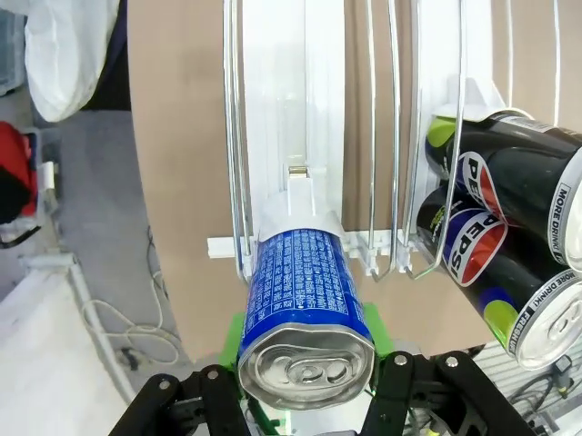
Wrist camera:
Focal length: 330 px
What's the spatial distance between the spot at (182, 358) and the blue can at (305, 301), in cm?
159

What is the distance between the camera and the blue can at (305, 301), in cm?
11

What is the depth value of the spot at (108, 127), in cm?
104

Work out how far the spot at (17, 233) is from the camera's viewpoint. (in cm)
113

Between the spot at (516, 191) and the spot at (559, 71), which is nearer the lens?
spot at (516, 191)

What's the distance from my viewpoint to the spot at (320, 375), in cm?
11

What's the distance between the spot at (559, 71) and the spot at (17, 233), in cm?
179

